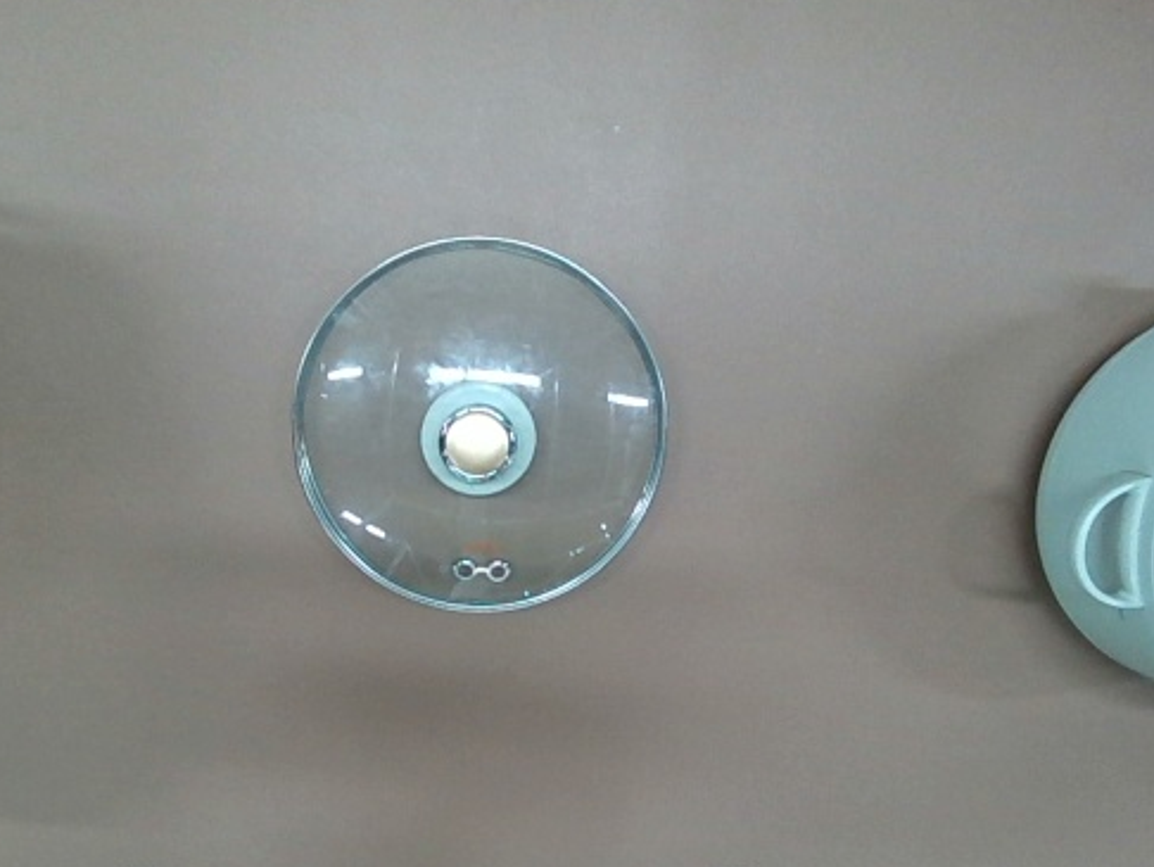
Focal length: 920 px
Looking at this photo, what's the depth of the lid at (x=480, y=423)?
0.537m.
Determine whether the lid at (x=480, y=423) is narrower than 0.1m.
No.
